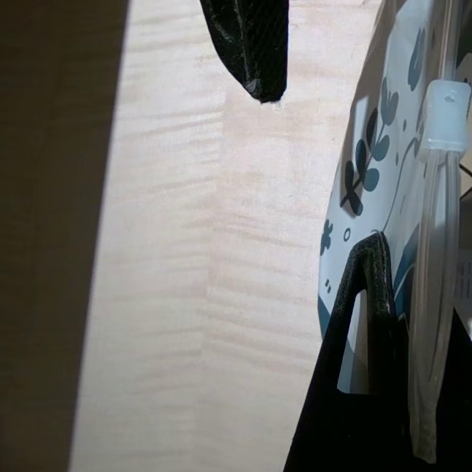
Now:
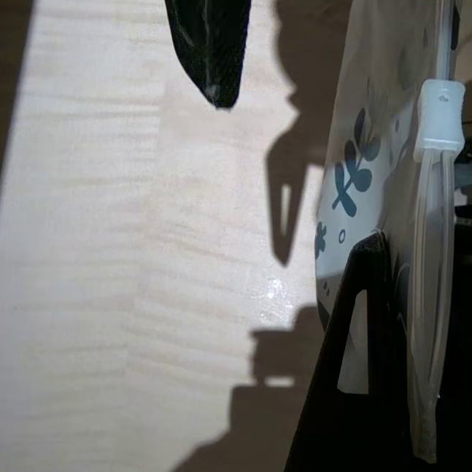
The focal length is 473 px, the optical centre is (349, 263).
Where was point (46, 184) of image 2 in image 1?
[135, 193]
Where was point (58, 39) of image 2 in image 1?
[141, 69]
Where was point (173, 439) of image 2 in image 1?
[244, 413]
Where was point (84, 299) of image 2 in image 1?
[167, 288]
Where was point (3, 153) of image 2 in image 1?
[104, 170]
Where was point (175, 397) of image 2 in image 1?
[244, 375]
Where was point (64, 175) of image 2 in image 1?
[149, 183]
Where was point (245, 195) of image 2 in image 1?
[298, 182]
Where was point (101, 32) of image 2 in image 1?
[173, 56]
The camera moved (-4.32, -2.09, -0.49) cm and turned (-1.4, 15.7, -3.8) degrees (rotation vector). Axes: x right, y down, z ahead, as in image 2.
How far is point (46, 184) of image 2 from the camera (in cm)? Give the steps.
Same point in image 1: (135, 193)
Lens distortion: too large to triangulate
Depth by eye ≈ 26.1 cm
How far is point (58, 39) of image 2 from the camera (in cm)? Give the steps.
Same point in image 1: (141, 69)
Lens distortion: too large to triangulate
Depth by eye ≈ 27.2 cm
